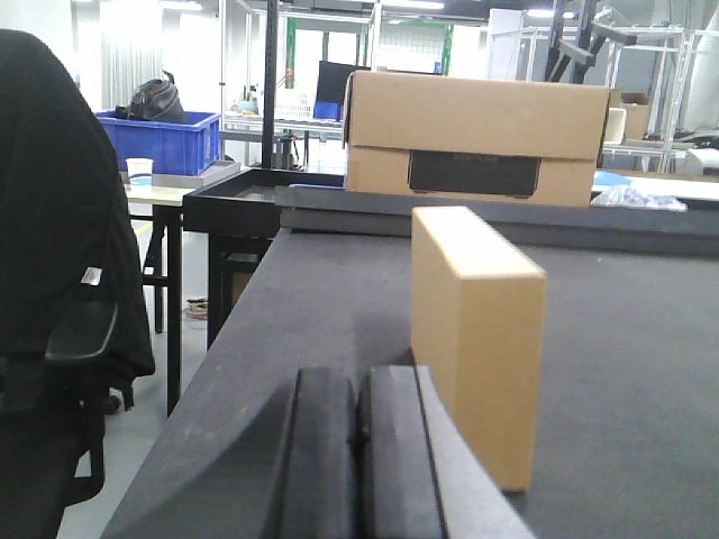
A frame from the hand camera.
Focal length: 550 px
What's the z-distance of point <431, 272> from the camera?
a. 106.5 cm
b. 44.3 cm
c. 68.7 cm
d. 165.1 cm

b.

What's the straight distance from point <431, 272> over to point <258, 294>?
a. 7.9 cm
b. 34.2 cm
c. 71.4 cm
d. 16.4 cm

b.

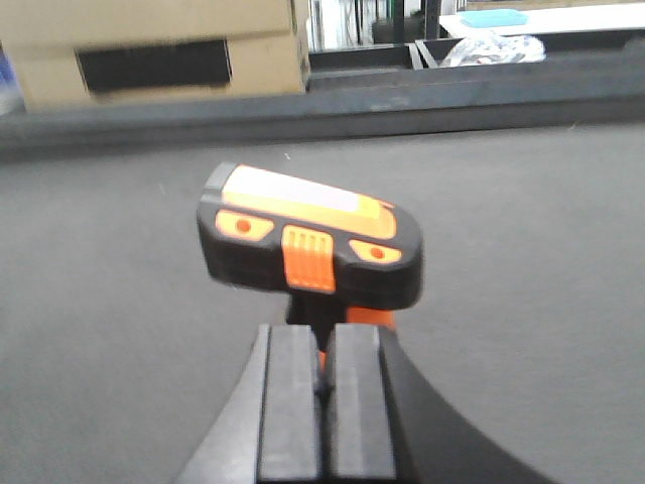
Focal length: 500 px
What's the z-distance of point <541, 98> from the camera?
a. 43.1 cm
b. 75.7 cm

b.

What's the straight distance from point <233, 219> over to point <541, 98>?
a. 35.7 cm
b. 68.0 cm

b.

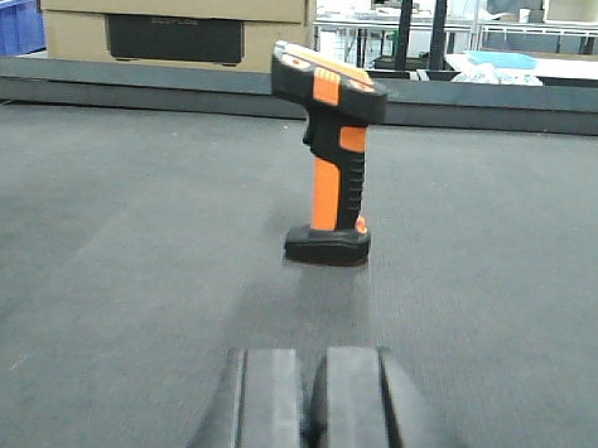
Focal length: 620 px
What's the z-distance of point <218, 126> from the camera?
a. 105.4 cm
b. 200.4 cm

a.

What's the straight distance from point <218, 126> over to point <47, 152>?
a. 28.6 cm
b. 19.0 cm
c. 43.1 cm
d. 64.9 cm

a.

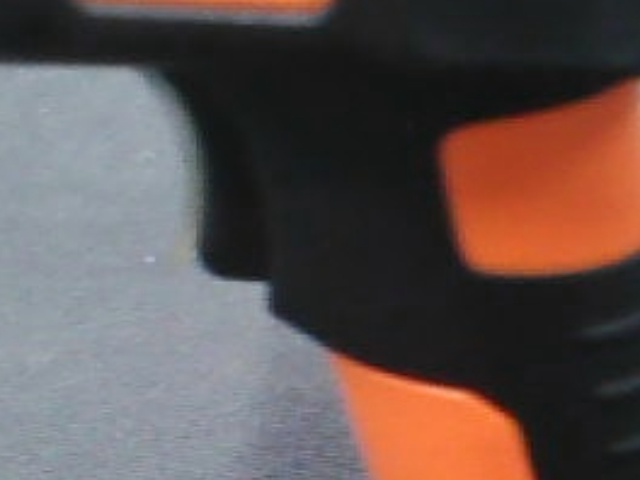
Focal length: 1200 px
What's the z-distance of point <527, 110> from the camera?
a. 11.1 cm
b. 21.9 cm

a.

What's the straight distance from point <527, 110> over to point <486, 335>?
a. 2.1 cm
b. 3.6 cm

a.

